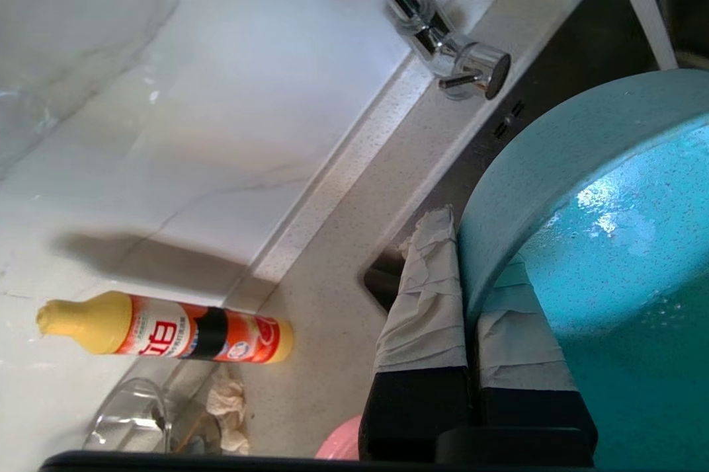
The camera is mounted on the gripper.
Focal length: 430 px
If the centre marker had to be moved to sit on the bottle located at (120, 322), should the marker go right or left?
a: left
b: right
a: left
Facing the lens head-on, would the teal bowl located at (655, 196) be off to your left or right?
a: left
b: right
a: left
